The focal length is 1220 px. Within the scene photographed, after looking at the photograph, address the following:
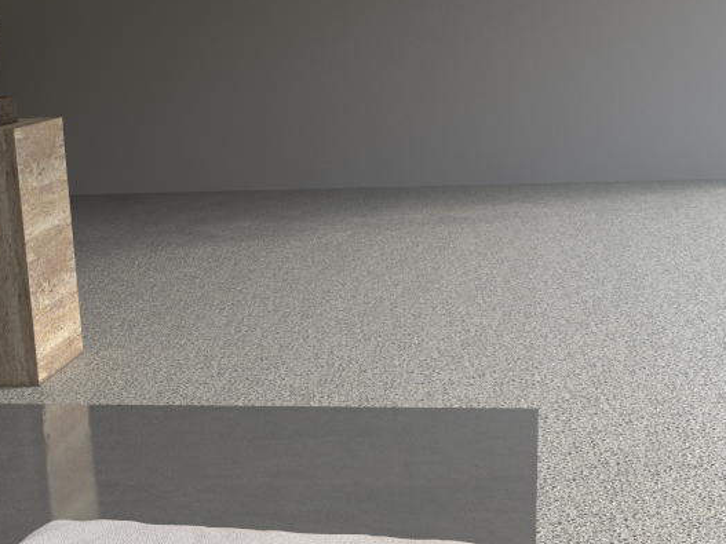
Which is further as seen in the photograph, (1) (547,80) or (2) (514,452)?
(1) (547,80)

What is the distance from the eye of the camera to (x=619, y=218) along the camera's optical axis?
536 centimetres

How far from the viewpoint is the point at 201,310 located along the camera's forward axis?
404cm

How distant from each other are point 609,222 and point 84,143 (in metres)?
3.07

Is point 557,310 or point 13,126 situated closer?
point 13,126

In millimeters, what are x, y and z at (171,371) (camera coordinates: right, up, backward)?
(-530, -274, -3370)

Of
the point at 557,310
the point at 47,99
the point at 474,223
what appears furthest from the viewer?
the point at 47,99

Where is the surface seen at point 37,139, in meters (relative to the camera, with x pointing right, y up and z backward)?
(-0.88, 0.36, -3.28)

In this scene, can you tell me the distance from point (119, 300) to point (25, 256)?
1.03 m

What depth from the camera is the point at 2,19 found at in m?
6.71

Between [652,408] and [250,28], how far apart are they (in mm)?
4166

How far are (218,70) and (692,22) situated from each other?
2.48m

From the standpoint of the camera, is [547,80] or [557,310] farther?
[547,80]

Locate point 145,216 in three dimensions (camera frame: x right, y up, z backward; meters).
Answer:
(-1.07, 0.27, -5.98)

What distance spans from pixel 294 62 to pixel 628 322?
11.0ft

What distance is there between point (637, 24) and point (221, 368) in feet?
12.1

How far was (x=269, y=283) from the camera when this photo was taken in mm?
4405

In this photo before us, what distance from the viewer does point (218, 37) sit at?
6556mm

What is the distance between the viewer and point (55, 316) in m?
3.39

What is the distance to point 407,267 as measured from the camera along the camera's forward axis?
14.9 ft

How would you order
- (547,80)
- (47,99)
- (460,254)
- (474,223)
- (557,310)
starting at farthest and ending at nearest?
(47,99) > (547,80) > (474,223) > (460,254) > (557,310)

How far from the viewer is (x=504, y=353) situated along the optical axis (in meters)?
3.41

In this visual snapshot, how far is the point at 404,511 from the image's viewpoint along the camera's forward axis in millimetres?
2378
